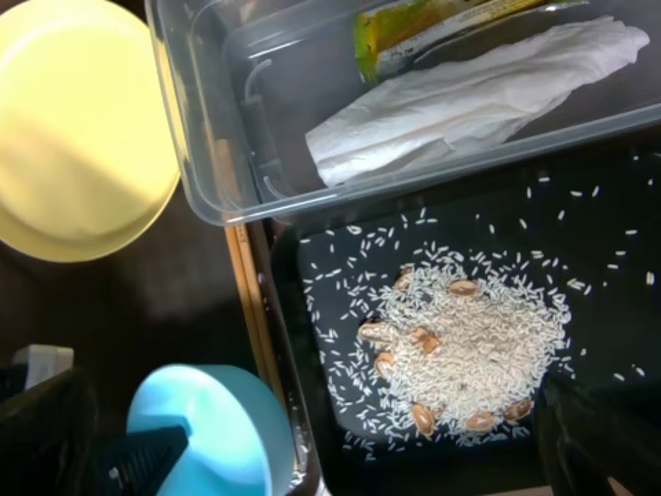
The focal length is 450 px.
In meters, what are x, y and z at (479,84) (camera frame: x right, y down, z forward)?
(0.089, -0.097, 0.269)

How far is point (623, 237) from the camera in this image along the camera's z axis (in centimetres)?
29.1

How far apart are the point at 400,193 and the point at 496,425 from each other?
0.169 m

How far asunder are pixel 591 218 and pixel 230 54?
0.849ft

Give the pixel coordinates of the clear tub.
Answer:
[203, 152]

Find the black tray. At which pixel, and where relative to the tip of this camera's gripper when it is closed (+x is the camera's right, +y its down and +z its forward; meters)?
(643, 248), offset (0.203, -0.034, 0.196)

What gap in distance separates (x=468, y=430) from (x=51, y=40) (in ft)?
1.347

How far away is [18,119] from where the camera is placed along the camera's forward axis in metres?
0.325

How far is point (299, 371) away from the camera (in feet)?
0.979

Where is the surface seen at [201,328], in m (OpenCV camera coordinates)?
(-0.094, 0.059, 0.322)

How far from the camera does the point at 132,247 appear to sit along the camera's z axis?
32.4 cm

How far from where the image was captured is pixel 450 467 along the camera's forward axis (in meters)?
0.306

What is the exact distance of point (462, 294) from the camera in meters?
0.301

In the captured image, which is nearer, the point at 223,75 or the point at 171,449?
the point at 223,75

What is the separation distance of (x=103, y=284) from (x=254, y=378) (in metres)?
0.137

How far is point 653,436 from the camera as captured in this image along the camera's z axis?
69 mm

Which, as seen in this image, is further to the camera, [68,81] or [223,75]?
[68,81]

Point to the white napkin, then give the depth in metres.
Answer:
[464,90], 0.270 metres

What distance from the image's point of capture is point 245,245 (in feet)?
1.023

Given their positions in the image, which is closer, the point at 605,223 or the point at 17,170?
the point at 605,223

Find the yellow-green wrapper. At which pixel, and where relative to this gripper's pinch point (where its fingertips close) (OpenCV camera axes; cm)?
[424,28], offset (6.1, -16.7, 17.5)
